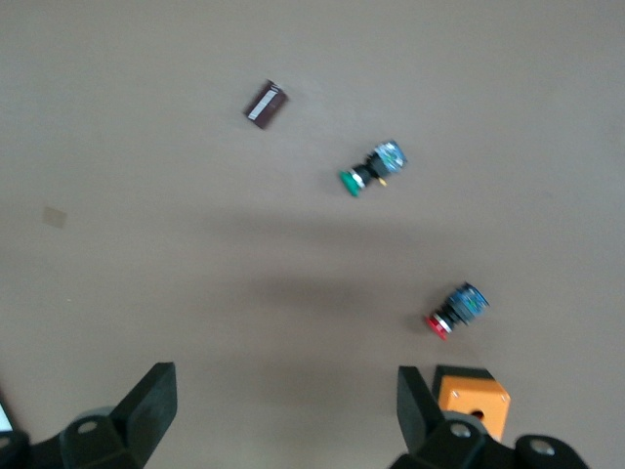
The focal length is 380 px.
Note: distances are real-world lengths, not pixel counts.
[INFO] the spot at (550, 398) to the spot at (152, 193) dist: 63 cm
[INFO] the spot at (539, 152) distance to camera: 48 cm
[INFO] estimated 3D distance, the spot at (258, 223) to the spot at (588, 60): 46 cm
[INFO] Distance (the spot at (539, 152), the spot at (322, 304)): 34 cm
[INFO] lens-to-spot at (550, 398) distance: 55 cm
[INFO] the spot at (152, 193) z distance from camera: 49 cm
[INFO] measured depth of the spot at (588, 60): 46 cm
